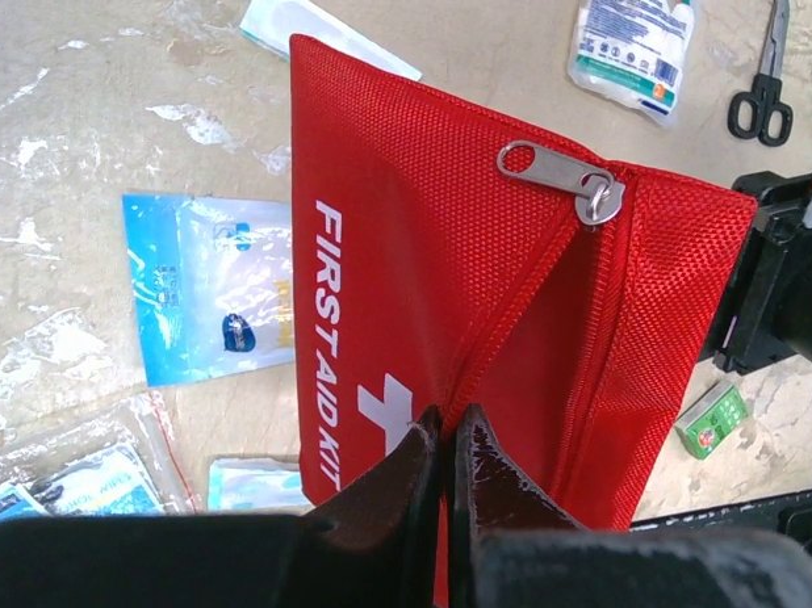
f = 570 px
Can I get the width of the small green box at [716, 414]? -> roughly 35 millimeters
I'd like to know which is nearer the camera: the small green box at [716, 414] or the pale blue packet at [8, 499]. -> Should be the pale blue packet.
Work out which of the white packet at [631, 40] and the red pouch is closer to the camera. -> That's the red pouch.
